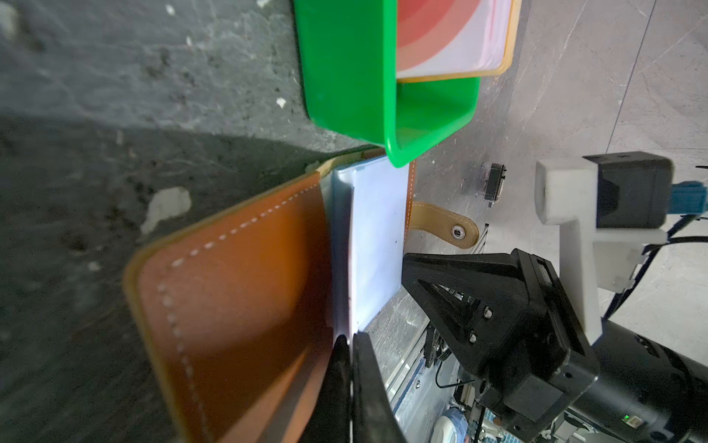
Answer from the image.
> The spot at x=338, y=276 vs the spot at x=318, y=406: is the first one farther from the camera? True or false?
True.
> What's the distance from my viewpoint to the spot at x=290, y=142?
Around 4 in.
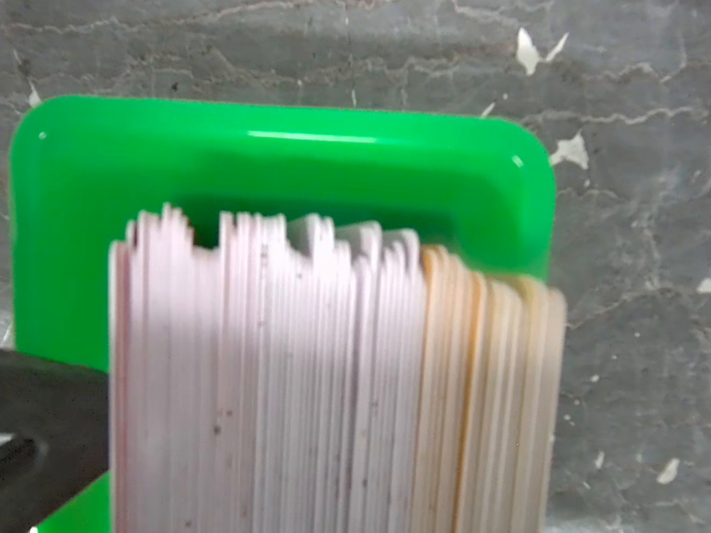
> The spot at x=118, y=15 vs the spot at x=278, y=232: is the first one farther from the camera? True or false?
True.
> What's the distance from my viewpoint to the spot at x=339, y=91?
Around 5 in.
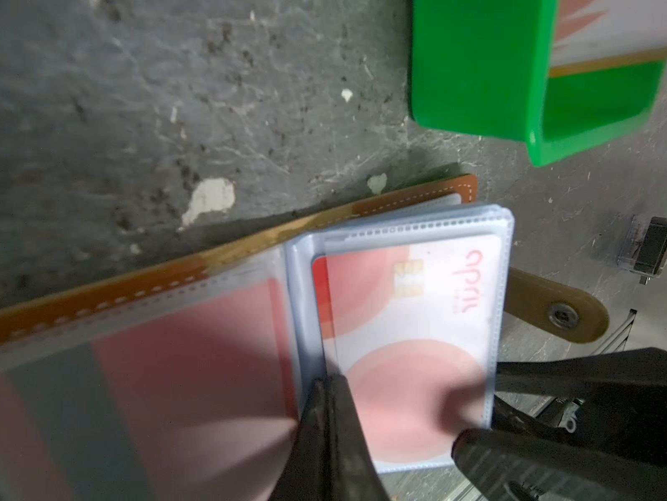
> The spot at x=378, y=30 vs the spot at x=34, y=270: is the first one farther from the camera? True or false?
True.
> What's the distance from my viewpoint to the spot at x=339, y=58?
Around 3 in.
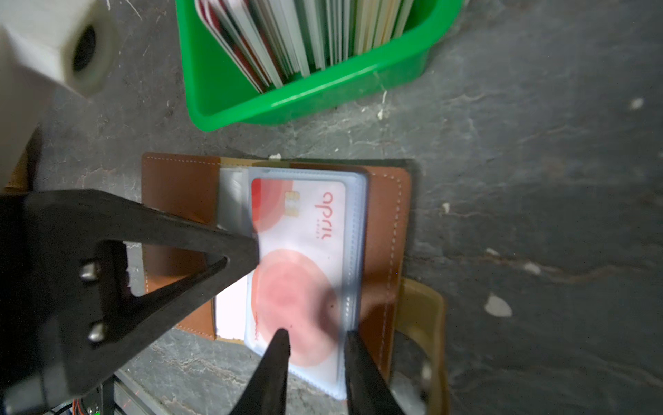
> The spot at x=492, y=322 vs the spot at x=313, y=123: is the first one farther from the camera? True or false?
False.
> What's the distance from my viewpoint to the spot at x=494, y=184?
Around 3 in.
